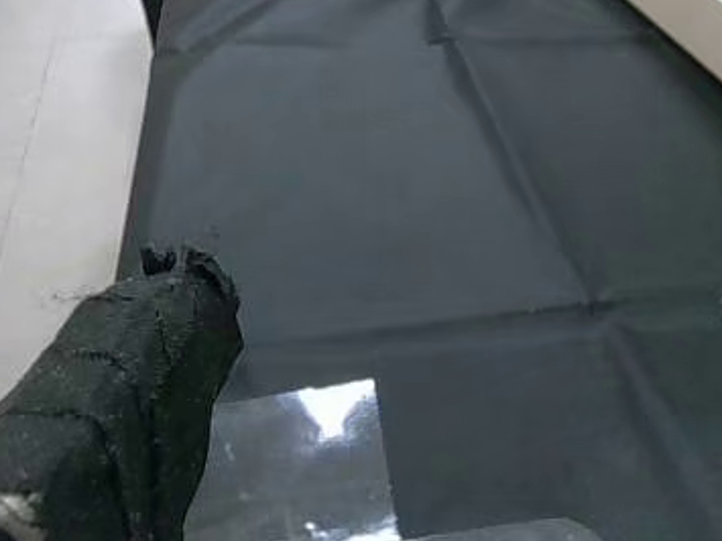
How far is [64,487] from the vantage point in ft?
0.222

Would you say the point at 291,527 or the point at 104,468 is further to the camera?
the point at 291,527

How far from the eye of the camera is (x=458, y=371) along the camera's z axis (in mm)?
242

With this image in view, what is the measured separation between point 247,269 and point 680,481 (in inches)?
5.81

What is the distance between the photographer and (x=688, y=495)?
8.17 inches

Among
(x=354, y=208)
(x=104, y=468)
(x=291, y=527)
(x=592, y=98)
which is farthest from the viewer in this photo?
(x=592, y=98)

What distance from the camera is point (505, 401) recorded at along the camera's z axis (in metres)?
0.233

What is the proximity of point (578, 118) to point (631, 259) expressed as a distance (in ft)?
0.329

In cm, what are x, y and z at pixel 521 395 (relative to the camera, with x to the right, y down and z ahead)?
(4.5, 3.5, 23.4)

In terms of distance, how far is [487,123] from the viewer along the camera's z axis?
1.162 feet

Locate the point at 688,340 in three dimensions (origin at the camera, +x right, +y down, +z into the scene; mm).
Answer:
(101, 22, 250)

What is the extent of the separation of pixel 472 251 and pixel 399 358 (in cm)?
5.8

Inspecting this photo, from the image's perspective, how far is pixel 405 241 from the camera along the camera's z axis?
290 millimetres

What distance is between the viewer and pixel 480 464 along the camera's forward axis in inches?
8.53

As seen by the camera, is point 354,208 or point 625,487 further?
point 354,208

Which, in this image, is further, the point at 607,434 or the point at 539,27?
the point at 539,27

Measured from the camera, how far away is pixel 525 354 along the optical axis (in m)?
0.247

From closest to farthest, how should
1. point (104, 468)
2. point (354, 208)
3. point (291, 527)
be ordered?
1. point (104, 468)
2. point (291, 527)
3. point (354, 208)

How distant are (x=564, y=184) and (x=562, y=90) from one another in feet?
0.269

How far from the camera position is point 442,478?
21.4 centimetres

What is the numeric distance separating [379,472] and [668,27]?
327mm

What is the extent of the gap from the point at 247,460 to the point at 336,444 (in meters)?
0.023

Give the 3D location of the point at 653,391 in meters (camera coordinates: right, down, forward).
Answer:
(0.084, 0.035, 0.234)
